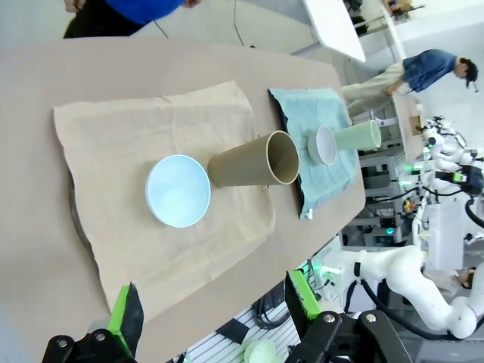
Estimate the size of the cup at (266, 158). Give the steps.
True span ≈ 16.3 cm
Opposite edges: (210, 160), (298, 157)
Span in the image = √((298 − 210)² + (160 − 157)²) = 88 px
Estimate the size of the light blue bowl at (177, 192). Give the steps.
True span ≈ 11.3 cm
Opposite edges: (178, 155), (178, 227)
Span in the image = 227 − 155 = 72 px
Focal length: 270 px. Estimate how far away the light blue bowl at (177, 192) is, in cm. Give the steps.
Depth = focal length × true span / span in the image = 270 × 11.3 / 72 = 42.4 cm
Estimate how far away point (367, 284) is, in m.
0.930
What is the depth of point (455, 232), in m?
1.880
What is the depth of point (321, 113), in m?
0.847
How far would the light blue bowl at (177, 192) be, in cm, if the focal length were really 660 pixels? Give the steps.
Depth = focal length × true span / span in the image = 660 × 11.3 / 72 = 103.6 cm
